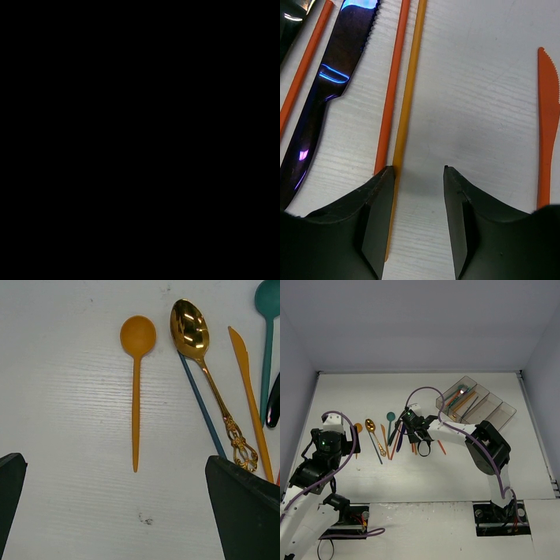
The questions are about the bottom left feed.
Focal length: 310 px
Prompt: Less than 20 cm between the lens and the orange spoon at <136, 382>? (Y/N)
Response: N.

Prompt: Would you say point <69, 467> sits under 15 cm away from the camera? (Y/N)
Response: N.

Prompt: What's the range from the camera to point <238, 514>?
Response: 10.8 cm.

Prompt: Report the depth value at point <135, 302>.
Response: 37.7 cm.

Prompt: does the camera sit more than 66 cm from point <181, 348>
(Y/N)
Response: N.

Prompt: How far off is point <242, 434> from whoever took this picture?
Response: 34.1 cm.

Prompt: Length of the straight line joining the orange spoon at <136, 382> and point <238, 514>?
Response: 25.9 cm.

